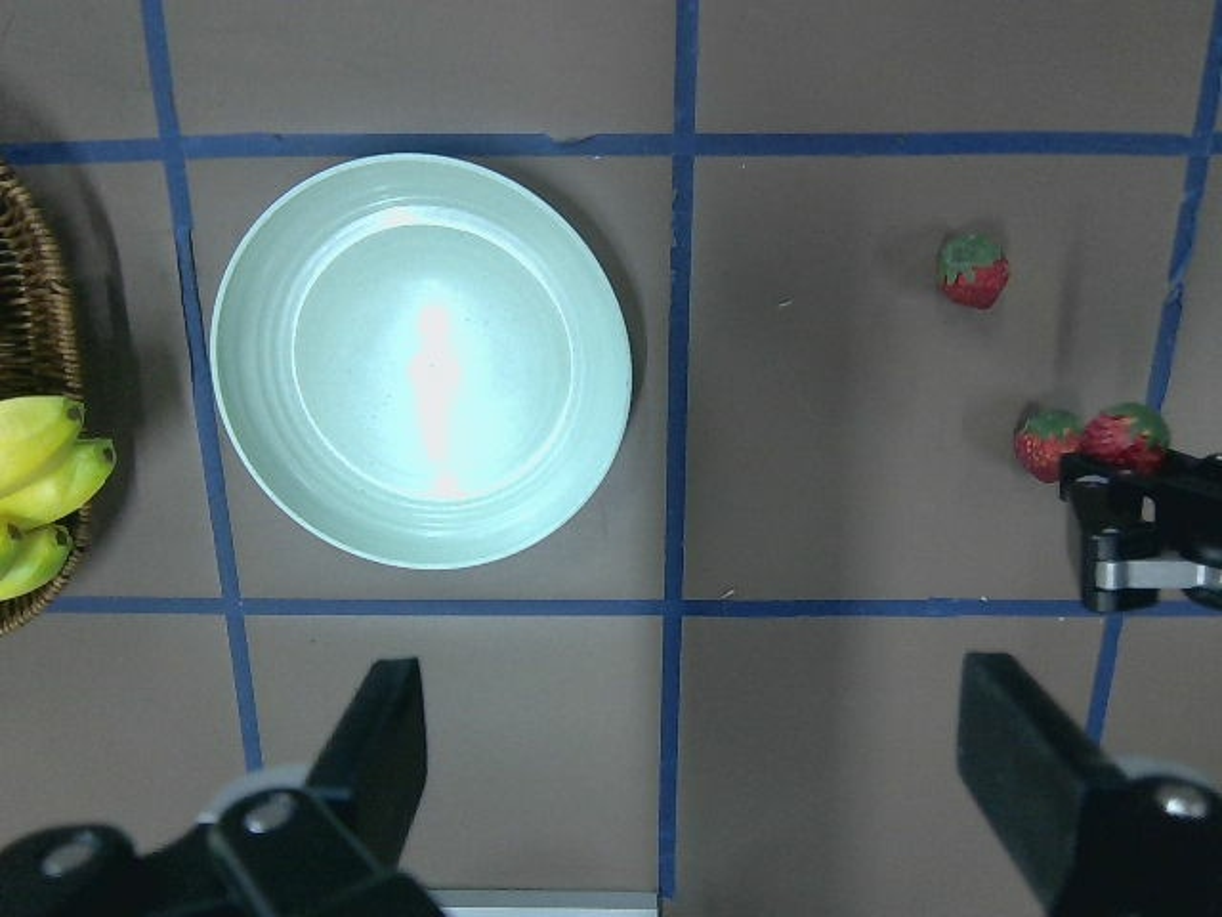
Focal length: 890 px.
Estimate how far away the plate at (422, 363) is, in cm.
41.8
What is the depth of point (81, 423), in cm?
37.9
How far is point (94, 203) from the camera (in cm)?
42.0
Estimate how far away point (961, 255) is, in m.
0.406
